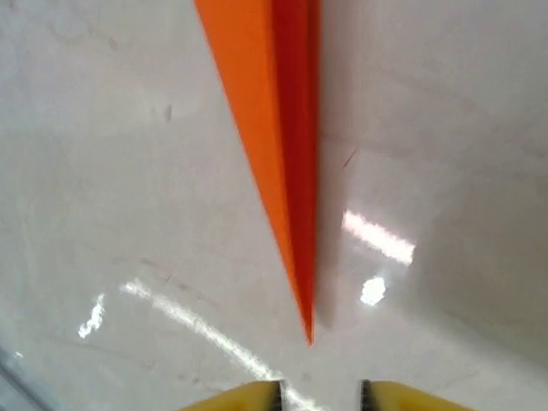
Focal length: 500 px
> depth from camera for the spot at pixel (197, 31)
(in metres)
The spot at pixel (197, 31) sits 0.132m from the camera.
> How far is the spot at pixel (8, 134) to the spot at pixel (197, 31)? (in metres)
Measured point to point, the spot at pixel (8, 134) and the spot at pixel (197, 31) are 0.102m apart.
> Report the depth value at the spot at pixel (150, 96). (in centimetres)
The distance between the lens and the spot at pixel (150, 96) is 14.7cm.
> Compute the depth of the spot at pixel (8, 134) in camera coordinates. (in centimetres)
From where the picture was taken, the spot at pixel (8, 134) is about 19.4cm away.
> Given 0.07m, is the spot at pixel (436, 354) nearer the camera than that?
No.
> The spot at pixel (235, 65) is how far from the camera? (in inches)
The camera sees the spot at pixel (235, 65) at a depth of 4.6in.
